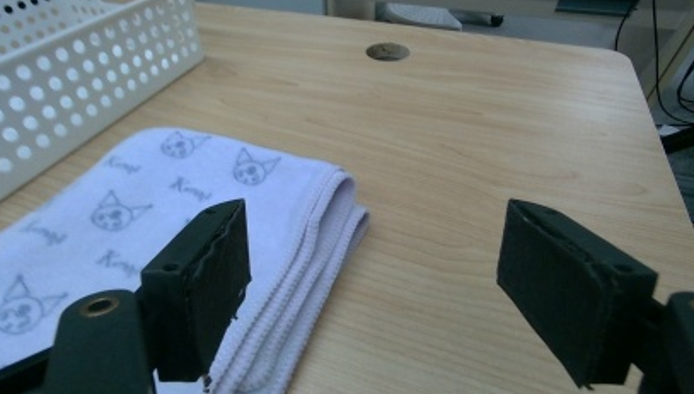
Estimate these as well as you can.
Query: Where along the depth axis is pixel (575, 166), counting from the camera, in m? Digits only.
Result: 0.270
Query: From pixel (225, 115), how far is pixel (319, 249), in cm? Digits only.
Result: 19.0
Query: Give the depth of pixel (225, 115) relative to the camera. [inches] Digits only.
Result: 12.9
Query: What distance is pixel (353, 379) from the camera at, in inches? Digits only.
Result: 6.6
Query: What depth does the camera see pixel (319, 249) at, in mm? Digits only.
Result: 196
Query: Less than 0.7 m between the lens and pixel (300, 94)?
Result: yep
